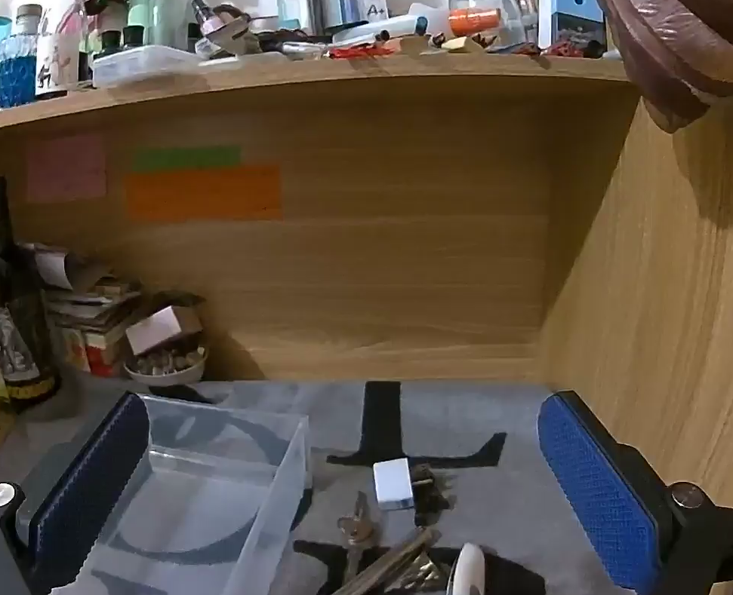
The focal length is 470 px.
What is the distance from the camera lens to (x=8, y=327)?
0.385m

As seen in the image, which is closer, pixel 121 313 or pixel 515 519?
pixel 515 519

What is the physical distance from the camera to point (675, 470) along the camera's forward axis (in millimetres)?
248

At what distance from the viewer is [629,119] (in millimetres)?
305

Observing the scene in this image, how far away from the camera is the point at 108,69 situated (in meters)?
0.266

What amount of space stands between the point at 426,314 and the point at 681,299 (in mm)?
341

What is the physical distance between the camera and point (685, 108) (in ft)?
0.509

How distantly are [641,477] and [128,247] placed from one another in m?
0.613

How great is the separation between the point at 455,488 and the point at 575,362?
17.7 centimetres

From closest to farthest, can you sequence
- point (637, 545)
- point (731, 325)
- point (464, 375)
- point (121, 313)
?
point (637, 545) → point (731, 325) → point (121, 313) → point (464, 375)

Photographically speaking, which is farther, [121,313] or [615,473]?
[121,313]

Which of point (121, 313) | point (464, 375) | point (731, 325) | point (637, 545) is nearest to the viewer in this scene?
point (637, 545)

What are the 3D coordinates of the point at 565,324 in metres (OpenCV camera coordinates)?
(0.215, 0.031, 0.474)

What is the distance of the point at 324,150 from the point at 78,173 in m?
0.338

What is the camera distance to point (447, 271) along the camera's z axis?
0.552 m

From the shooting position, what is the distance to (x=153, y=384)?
496 millimetres

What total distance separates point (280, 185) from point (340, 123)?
10.1 cm

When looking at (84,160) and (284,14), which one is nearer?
(284,14)

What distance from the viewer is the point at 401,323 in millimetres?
576

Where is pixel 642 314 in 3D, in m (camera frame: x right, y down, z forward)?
(0.209, 0.015, 0.309)

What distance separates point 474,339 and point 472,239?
0.128 metres

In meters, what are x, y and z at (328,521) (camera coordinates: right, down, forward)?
(-0.029, 0.186, 0.354)

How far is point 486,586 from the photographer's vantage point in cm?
28.1
